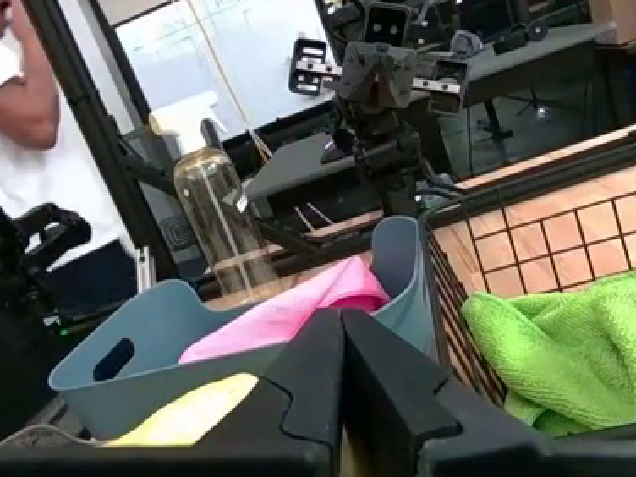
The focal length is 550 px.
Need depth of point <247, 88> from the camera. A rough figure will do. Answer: From where the picture was taken, point <247, 88> is about 3340 millimetres away.
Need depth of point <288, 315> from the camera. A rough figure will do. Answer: From where the picture was taken, point <288, 315> is about 447 millimetres away.
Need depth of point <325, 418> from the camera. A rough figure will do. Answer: From where the picture was taken, point <325, 418> is about 64 millimetres away.
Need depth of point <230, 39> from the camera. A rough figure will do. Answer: From where the picture was taken, point <230, 39> is about 3309 millimetres away.
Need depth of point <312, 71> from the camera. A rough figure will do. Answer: From where the picture was taken, point <312, 71> is about 587 millimetres away.
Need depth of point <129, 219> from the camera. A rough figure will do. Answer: From where the picture was taken, point <129, 219> is about 770 millimetres away.
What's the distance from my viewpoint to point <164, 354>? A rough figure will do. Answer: The depth of point <164, 354> is 505 millimetres.
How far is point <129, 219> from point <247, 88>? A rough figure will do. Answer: Measured point to point, point <129, 219> and point <247, 88> are 2725 millimetres apart.
